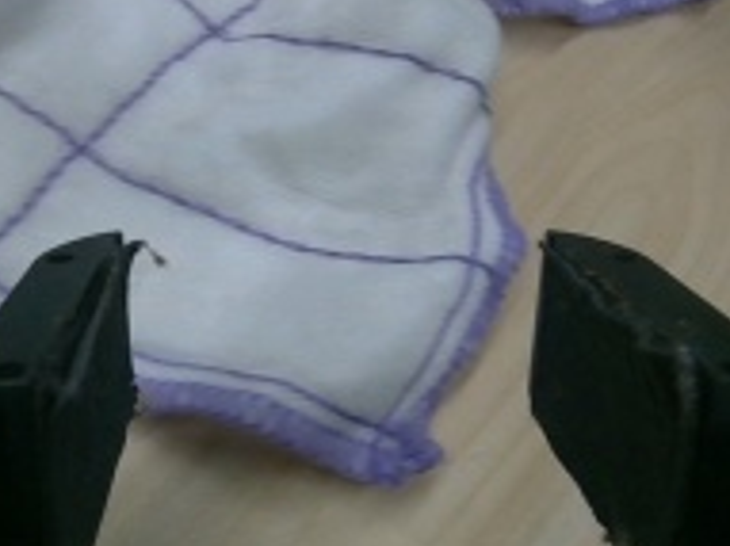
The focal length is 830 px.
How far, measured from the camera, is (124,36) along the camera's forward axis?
0.178 meters

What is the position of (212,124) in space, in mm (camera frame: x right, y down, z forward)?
(-33, -32, 174)

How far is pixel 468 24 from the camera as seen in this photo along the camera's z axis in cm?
20.8

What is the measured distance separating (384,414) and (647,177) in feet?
0.327

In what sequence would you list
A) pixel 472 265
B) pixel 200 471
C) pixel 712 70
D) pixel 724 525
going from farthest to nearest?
1. pixel 712 70
2. pixel 472 265
3. pixel 200 471
4. pixel 724 525

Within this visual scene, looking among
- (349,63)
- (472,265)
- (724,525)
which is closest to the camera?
(724,525)

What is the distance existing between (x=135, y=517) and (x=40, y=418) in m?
0.070

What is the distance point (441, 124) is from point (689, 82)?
83 mm

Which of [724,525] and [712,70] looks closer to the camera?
[724,525]

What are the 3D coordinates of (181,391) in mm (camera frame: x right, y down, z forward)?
(-32, 20, 141)

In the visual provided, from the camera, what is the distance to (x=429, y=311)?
168 mm

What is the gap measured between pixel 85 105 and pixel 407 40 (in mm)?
81

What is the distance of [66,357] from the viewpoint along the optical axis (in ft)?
0.241

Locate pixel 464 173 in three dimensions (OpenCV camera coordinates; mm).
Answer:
(22, -23, 190)

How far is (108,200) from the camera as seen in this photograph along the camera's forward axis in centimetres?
15.7

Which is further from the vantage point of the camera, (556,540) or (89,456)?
(556,540)

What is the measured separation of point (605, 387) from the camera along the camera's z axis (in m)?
0.086

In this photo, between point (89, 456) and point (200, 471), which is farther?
point (200, 471)

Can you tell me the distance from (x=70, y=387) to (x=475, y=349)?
0.108 metres

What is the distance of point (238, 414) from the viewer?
5.53 inches

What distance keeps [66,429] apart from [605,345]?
0.171ft

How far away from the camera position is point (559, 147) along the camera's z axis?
20.5 centimetres

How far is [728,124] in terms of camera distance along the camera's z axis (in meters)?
0.230
